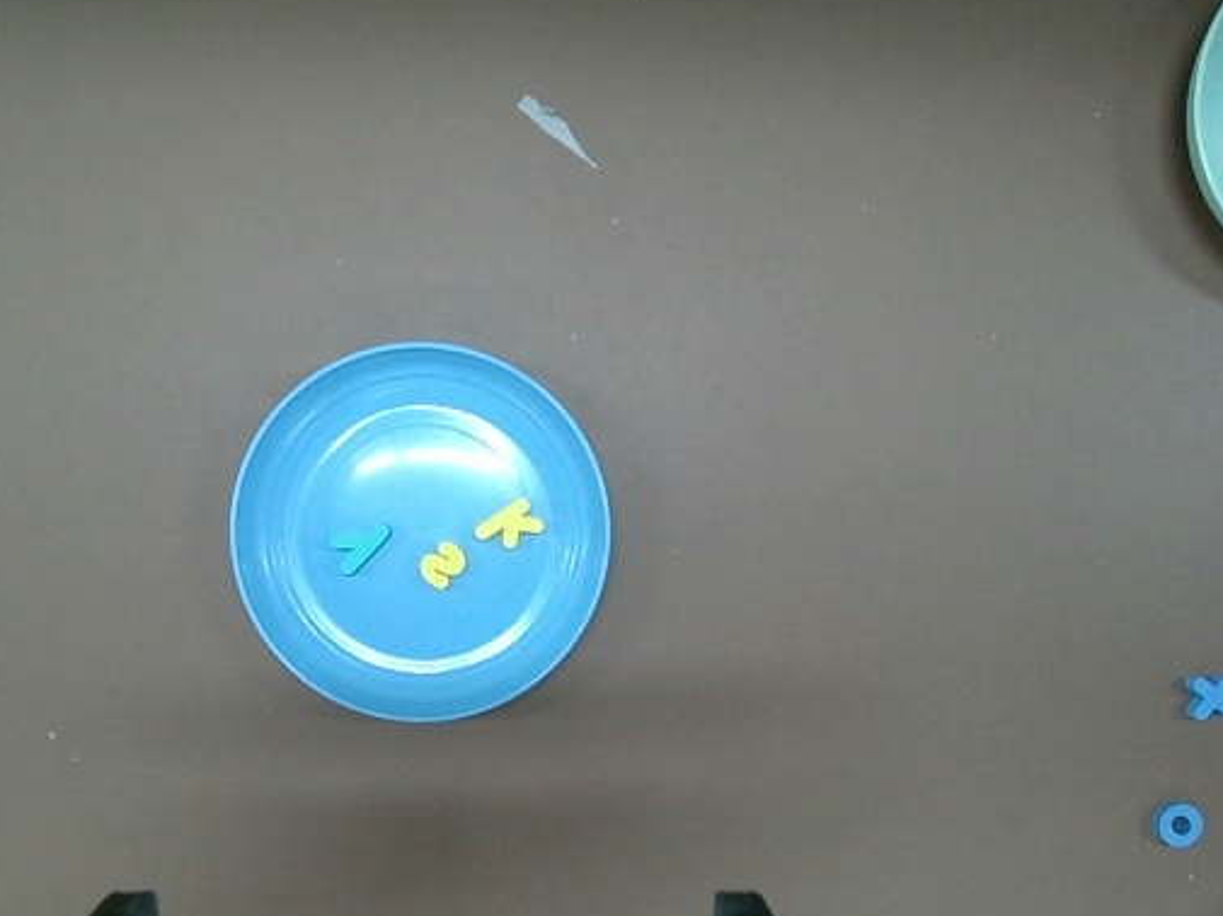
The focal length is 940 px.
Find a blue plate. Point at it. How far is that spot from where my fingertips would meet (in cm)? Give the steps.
Where the fingertips would meet: pixel (440, 910), depth ≈ 16.4 cm
Blue plate: pixel (395, 655), depth ≈ 50.4 cm
Forward = object depth − fingertip depth = 50.4 − 16.4 = 34.0 cm
Right of the fingertips ≈ -4.5 cm
Down from the fingertips ≈ -0.9 cm
Straight-line distance = √(forward² + right² + down²) = √(34.0² + (-4.5)² + (-0.9)²) = 34.3 cm
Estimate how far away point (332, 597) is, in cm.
50.3
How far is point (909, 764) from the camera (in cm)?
52.1
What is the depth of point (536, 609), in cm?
50.3
